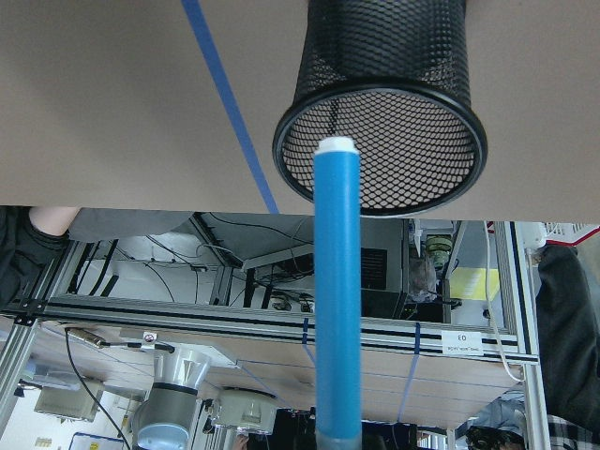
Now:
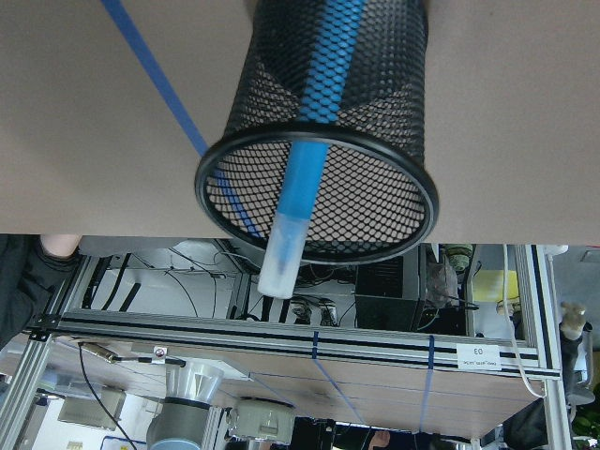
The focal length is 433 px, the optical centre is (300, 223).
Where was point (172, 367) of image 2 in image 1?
[160, 352]
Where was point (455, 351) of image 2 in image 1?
[440, 337]
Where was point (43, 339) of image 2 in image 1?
[29, 324]
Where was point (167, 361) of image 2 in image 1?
[156, 346]
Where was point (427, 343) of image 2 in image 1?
[414, 330]
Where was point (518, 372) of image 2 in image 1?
[499, 357]
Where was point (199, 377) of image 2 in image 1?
[188, 363]
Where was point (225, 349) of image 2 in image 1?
[216, 334]
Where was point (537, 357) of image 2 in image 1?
[517, 343]
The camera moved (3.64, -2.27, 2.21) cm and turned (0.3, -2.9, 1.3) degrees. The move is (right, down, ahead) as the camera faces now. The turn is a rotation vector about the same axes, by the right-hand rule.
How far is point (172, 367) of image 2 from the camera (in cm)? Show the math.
In image 1: (160, 352)
Lens distortion: small
With the camera's turn undone = (160, 352) rotated by (-0.3, 2.9, -1.3) degrees = (187, 355)
Disparity in x = 187 - 172 = 15 px
Pixels from centre = 187 - 300 = -113 px
Depth = (focal length · move right - pixels from centre · move ahead) / disparity = (433 · 3.64 - (-113) · 2.21) / 15 = (1576.12 - (-249.73)) / 15 = 1825.85 / 15 = 121.7 cm
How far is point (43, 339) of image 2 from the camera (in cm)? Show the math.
In image 1: (29, 324)
Lens distortion: small
With the camera's turn undone = (29, 324) rotated by (-0.3, 2.9, -1.3) degrees = (61, 329)
Disparity in x = 61 - 43 = 18 px
Pixels from centre = 61 - 300 = -239 px
Depth = (focal length · move right - pixels from centre · move ahead) / disparity = (433 · 3.64 - (-239) · 2.21) / 18 = (1576.12 - (-528.19)) / 18 = 2104.31 / 18 = 116.9 cm
